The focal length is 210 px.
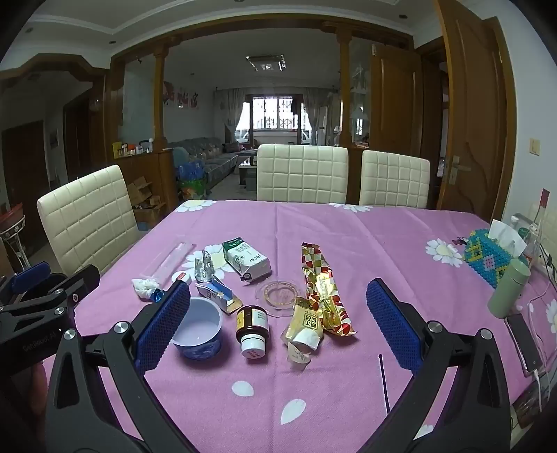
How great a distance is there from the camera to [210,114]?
5.06m

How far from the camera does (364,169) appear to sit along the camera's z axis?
0.88m

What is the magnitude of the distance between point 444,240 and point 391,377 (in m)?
0.51

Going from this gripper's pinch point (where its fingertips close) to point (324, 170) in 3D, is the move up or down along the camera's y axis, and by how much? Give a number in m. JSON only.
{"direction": "up", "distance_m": 0.266}

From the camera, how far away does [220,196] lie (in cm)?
318.3

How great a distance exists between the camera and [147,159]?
2.10m

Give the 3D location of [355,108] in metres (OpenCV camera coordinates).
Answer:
(0.834, -1.249, 1.981)

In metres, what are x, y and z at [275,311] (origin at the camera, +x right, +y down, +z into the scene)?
(-0.005, 0.139, 0.324)

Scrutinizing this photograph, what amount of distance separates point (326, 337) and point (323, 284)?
11.3cm

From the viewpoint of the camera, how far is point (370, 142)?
1839mm

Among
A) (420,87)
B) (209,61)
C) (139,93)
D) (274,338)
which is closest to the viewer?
(274,338)

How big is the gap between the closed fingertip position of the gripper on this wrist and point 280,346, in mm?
188

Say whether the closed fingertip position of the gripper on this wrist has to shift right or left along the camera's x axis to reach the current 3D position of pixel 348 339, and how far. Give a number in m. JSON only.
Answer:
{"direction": "right", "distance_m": 0.101}

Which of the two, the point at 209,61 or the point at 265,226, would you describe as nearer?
the point at 265,226

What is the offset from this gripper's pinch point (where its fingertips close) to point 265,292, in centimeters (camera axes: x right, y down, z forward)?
(-2.3, 8.3, 23.4)

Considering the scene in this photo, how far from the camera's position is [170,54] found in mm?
2355

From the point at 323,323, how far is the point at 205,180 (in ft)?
9.46

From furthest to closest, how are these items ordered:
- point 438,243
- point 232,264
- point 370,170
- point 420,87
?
1. point 420,87
2. point 370,170
3. point 438,243
4. point 232,264

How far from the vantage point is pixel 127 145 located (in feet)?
7.14

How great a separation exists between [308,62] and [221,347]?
4.62m

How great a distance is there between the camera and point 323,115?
5.09 m

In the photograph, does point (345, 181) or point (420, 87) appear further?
point (420, 87)

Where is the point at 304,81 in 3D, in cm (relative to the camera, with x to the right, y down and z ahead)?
(65.7, -361.4, 456.2)

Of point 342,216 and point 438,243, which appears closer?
point 438,243

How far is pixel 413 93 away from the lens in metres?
1.52

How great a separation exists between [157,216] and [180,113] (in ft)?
8.92

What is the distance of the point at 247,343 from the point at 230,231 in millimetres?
372
